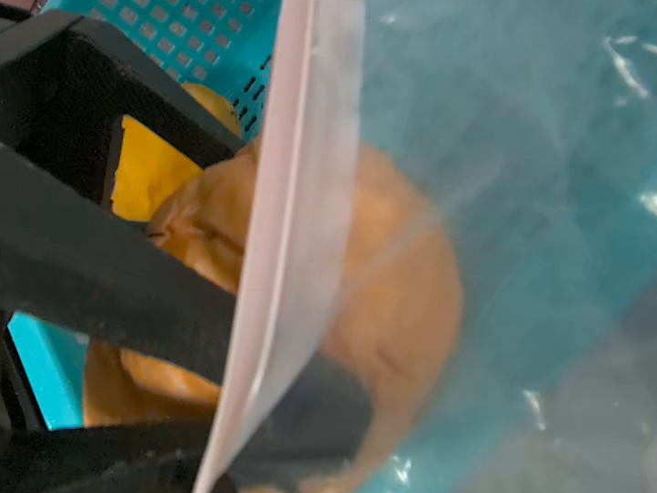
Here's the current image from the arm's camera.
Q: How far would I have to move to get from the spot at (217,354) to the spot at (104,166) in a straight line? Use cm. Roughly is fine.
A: About 7 cm.
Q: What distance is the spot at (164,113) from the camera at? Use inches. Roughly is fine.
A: About 5 in.
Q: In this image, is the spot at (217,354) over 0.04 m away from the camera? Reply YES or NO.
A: YES.
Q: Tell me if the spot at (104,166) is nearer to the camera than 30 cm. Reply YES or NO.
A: YES.
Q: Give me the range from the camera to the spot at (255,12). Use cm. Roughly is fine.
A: About 34 cm.
